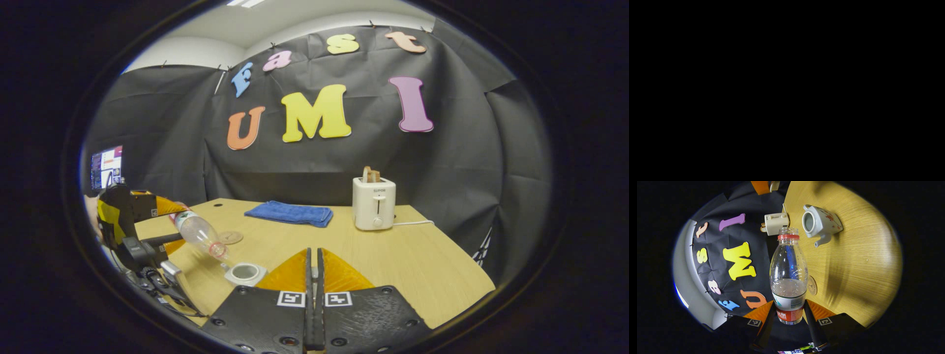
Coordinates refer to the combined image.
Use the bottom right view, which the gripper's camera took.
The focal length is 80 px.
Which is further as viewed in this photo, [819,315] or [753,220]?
[753,220]

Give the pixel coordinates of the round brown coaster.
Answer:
(812, 285)

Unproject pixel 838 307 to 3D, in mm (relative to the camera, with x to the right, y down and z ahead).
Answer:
(134, 120, 161)

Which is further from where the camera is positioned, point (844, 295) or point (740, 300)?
point (740, 300)

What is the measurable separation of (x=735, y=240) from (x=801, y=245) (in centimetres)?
65.3

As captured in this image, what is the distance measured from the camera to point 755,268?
64.5cm

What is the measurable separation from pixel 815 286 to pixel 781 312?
0.699 feet

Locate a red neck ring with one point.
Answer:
[788,237]

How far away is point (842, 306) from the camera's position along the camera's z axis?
14.6cm

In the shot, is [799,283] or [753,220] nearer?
[799,283]

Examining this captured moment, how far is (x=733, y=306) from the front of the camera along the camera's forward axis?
0.68 meters

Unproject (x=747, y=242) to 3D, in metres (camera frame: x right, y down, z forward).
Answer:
(-0.402, -0.281, 0.588)

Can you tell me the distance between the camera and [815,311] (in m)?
0.09

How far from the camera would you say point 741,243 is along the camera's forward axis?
0.58m

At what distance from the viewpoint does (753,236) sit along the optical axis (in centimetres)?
58.5

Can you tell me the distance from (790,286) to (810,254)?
0.23 metres

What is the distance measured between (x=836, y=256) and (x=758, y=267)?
0.63 meters

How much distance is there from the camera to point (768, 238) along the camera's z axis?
61.9cm

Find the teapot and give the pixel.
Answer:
(820, 224)

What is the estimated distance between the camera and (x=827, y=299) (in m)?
0.22
